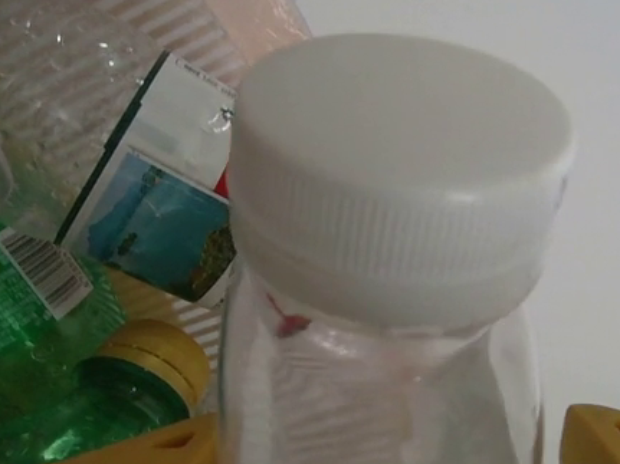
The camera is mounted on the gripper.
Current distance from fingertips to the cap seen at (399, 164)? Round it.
Right now, the cap seen at (399, 164) is 5 cm from the gripper tips.
